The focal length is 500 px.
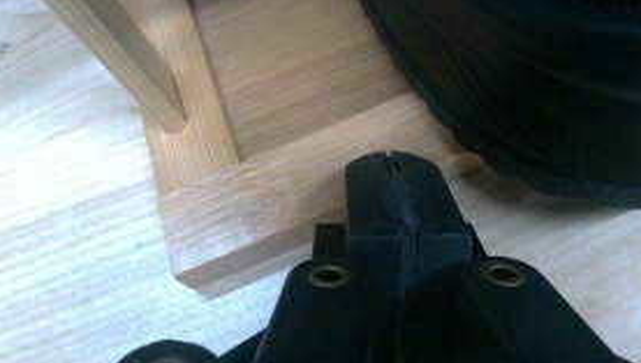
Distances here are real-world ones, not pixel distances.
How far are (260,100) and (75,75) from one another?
63 millimetres

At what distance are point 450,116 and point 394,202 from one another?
23 millimetres

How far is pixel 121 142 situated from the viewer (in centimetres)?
13.5

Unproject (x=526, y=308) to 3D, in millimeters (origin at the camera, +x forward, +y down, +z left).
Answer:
(63, 16, -27)

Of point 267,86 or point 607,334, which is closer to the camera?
point 607,334

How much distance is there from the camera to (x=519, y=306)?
0.064 metres

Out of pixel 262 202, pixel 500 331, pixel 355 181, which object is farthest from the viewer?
pixel 262 202

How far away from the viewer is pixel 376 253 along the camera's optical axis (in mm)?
76

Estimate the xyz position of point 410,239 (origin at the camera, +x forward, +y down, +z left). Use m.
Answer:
(0.074, 0.009, -0.014)

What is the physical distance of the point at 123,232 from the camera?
0.400 ft

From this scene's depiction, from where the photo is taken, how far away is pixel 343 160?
11.1cm

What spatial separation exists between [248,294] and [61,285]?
4.6 centimetres

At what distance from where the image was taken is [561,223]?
102 mm

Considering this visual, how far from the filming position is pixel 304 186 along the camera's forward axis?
111 millimetres

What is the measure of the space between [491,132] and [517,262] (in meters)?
0.027

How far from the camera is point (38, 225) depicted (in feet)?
0.420

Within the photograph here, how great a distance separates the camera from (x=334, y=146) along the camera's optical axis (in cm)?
11.4

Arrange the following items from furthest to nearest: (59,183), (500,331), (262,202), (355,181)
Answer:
(59,183) → (262,202) → (355,181) → (500,331)

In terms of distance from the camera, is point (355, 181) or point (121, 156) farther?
point (121, 156)

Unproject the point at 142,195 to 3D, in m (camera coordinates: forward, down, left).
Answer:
(0.126, 0.003, 0.044)

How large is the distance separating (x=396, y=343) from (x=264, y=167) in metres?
0.052

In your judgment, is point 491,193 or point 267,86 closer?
point 491,193
